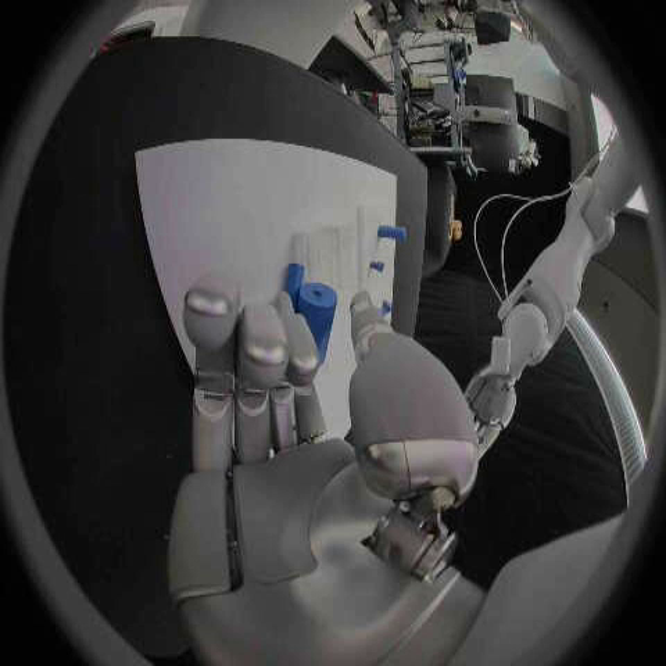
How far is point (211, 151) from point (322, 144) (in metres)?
0.114

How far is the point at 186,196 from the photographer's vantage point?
0.082 m

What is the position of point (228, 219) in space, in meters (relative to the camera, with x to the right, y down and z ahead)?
(-0.069, -0.062, 0.108)

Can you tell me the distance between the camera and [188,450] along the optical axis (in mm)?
120

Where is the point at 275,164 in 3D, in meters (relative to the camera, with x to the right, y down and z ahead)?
(-0.042, -0.107, 0.122)

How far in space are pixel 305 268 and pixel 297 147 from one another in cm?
9.1

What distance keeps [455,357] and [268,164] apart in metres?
1.521

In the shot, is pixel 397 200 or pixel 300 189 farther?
pixel 397 200

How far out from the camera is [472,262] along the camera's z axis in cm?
240.0

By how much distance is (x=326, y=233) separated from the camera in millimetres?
186

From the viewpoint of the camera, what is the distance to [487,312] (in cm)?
165.1

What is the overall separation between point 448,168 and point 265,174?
1.547 meters

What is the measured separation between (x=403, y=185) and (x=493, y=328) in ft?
6.152

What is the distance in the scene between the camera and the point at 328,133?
15.4 cm

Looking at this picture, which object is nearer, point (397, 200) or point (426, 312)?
point (397, 200)

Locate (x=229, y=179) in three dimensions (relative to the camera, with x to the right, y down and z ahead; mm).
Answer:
(-67, -83, 100)

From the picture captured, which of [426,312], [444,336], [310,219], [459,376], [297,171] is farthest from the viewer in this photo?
[426,312]

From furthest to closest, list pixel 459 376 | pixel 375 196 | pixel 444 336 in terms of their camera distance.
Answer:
pixel 444 336 → pixel 459 376 → pixel 375 196

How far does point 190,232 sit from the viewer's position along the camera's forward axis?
91 millimetres

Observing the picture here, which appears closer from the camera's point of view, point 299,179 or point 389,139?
point 299,179

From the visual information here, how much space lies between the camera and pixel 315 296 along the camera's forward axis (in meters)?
0.154

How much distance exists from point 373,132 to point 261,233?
0.766ft

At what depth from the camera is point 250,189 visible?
114 millimetres
